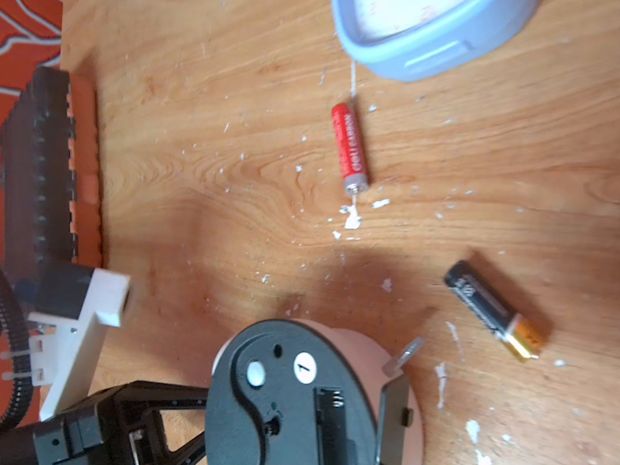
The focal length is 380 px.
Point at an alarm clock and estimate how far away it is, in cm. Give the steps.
Pixel: (421, 15)
Edge pixels: (334, 21), (527, 21)
Apparent span = 527 - 334 = 193 px
Physical span ~ 8.7 cm
Depth = focal length * physical span / apparent span = 380 * 8.7 / 193 = 17.1 cm
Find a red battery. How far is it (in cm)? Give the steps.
Pixel: (347, 132)
Edge pixels: (341, 102), (358, 192)
Apparent span = sqrt((358 - 341)**2 + (192 - 102)**2) = 92 px
Physical span ~ 4.9 cm
Depth = focal length * physical span / apparent span = 380 * 4.9 / 92 = 20.2 cm
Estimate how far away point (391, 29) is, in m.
0.174
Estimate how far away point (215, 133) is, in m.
0.309
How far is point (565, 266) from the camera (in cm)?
15.7
